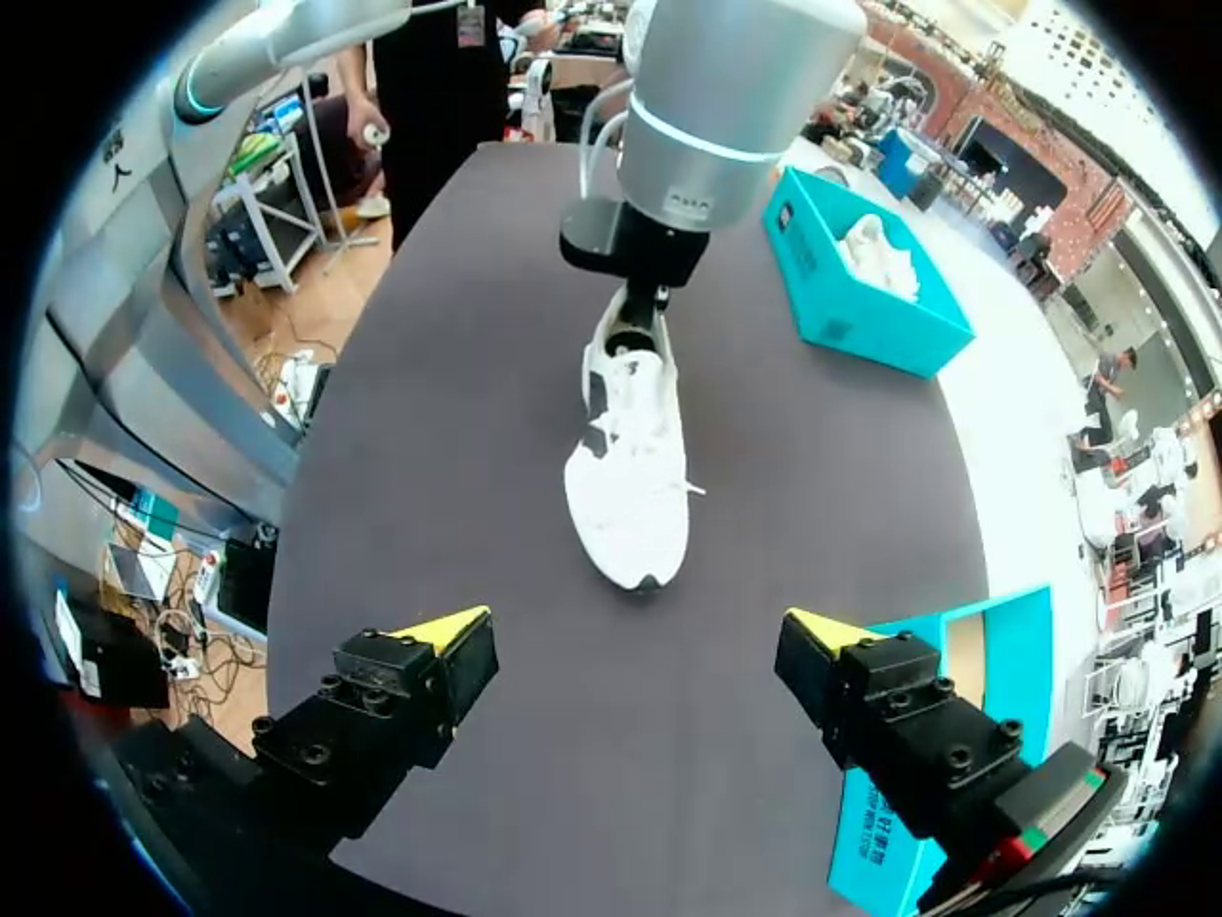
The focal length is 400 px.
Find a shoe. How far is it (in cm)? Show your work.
Pixel: (625, 472)
Opposite edges: (572, 453), (680, 429)
Size in pixels = √((680 - 572)² + (453 - 429)²) = 111 px
Actual size ≈ 10.0 cm
Depth = focal length · actual size / size in pixels = 400 · 10.0 / 111 = 36.0 cm
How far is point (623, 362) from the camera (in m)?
0.349
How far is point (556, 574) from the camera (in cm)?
36.2
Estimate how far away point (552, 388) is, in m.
0.438
